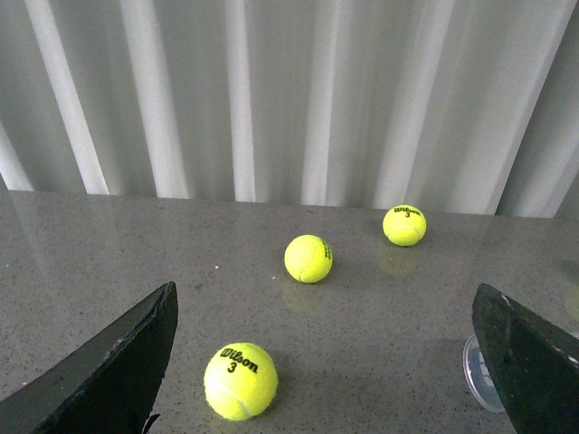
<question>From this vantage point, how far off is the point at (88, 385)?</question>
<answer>6.3 centimeters</answer>
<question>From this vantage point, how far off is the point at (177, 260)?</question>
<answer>54.3 centimeters</answer>
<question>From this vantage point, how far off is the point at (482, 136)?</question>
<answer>64.0 centimeters</answer>
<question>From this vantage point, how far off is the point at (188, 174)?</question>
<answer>69.7 centimeters</answer>
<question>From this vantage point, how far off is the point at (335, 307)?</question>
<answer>47.5 centimeters</answer>
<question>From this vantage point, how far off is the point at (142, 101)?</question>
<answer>61.8 centimeters</answer>
